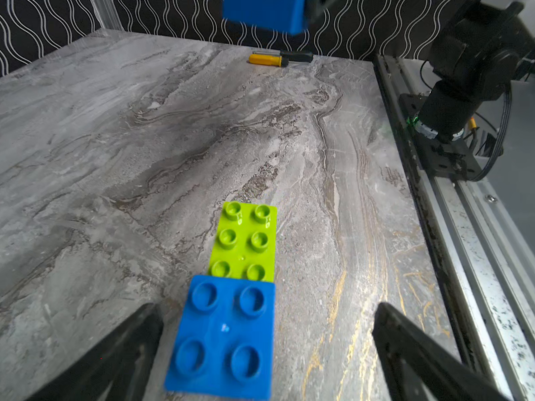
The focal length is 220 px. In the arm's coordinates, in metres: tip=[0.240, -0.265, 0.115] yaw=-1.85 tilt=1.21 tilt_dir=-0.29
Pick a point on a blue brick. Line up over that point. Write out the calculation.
Blue brick: pixel (223, 350)
Going straight down, the gripper lands at: (268, 316)
Gap right in the image ≈ -0.016 m
Gap up in the image ≈ -0.014 m
Image right, in the arm's axes = (cos(yaw), sin(yaw)) = (cos(-1.85), sin(-1.85)) = (-0.276, -0.961)
Image up, in the arm's axes = (-sin(yaw), cos(yaw)) = (0.961, -0.276)
Move = gap right · image right + gap up · image up = -0.016 · (-0.276, -0.961) + (-0.014) · (0.961, -0.276) = (-0.009, 0.019) m
Goal = tip + move = (0.240, -0.265) + (-0.009, 0.019) = (0.231, -0.246) m
Length of the move = √((-0.009)² + 0.019²) = 0.021 m
Lined up before the move (within 0.02 m)? 0.021 ≥ 0.02, so no
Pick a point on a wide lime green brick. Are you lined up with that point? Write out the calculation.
Wide lime green brick: pixel (243, 255)
Going straight down, the gripper lands at: (268, 316)
Gap right in the image ≈ -0.013 m
Gap up in the image ≈ 0.025 m
Image right, in the arm's axes = (cos(yaw), sin(yaw)) = (cos(-1.85), sin(-1.85)) = (-0.276, -0.961)
Image up, in the arm's axes = (-sin(yaw), cos(yaw)) = (0.961, -0.276)
Move = gap right · image right + gap up · image up = -0.013 · (-0.276, -0.961) + 0.025 · (0.961, -0.276) = (0.028, 0.006) m
Goal = tip + move = (0.240, -0.265) + (0.028, 0.006) = (0.268, -0.259) m
Length of the move = √(0.028² + 0.006²) = 0.029 m
Lined up (within 0.02 m)? 0.029 ≥ 0.02, so no
